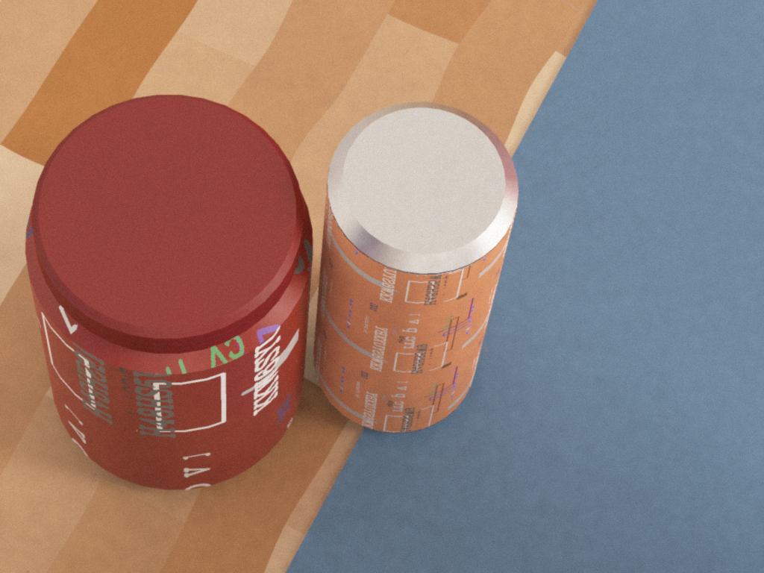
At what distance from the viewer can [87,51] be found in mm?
799

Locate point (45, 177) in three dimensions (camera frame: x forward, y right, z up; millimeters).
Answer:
(640, -93, 30)

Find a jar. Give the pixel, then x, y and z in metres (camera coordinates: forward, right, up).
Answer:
(171, 289), at (0.629, -0.057, -0.001)

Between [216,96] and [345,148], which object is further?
[216,96]

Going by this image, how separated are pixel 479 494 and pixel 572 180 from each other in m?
0.118

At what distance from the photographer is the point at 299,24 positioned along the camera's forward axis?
2.653ft

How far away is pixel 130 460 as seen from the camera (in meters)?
0.711

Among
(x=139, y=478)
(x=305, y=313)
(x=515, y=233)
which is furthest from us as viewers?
(x=515, y=233)

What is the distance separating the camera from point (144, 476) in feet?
2.367

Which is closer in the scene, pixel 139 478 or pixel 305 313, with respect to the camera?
pixel 305 313

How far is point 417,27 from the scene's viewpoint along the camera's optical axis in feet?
2.660

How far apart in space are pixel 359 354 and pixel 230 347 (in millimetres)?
62

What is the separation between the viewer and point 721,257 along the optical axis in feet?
2.559

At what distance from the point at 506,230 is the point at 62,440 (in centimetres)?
18.5

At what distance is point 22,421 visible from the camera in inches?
29.27

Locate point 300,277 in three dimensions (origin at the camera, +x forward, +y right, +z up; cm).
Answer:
(65.2, -2.3, 0.2)

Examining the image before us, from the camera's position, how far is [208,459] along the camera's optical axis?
2.325 feet

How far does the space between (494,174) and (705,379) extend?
158 mm
